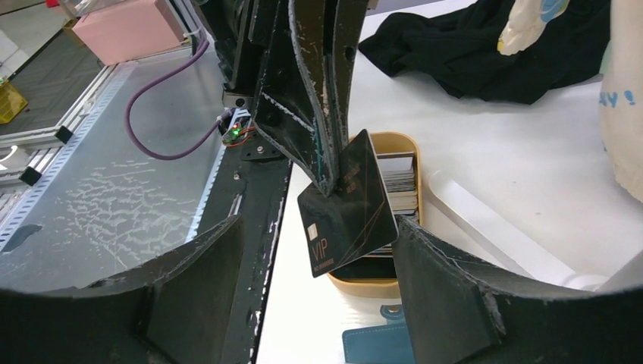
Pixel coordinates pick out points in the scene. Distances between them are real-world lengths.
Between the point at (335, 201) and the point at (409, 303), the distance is 7 centimeters.
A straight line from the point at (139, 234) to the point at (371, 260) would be 33 centimeters long.
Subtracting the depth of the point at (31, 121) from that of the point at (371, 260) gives -243 centimeters.
